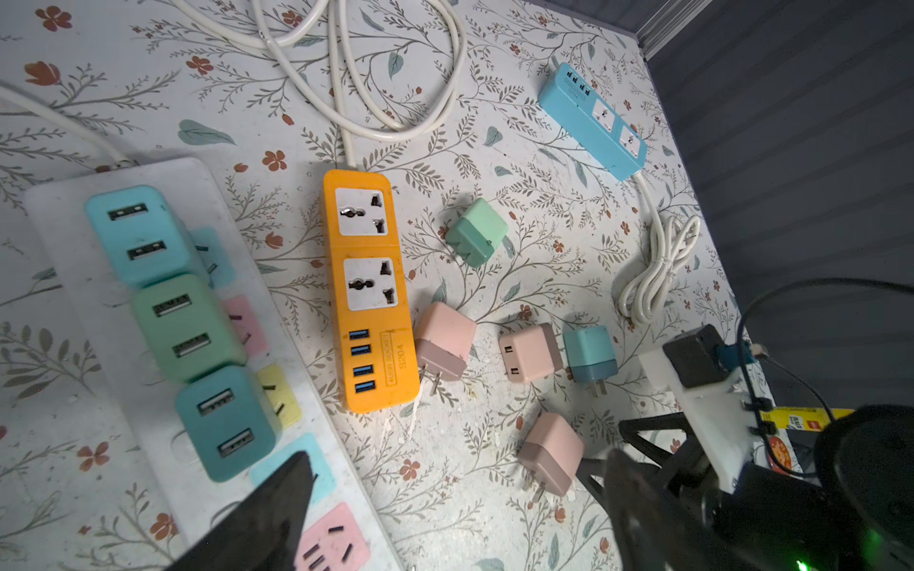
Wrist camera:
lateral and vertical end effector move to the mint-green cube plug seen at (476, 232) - right: 0.018 metres and up: 0.000 metres
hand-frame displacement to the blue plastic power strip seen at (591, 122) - right: 0.168 metres, up: 0.077 metres and forward: 0.378 metres
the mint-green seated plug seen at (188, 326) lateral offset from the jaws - left: 0.114 metres
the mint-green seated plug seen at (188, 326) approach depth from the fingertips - 0.052 metres
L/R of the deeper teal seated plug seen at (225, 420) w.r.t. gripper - left
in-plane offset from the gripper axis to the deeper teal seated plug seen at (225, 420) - left: 0.097 metres and down: 0.020 metres
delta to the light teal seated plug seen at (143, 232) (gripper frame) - left: 0.135 metres, up: 0.045 metres and forward: 0.071 metres
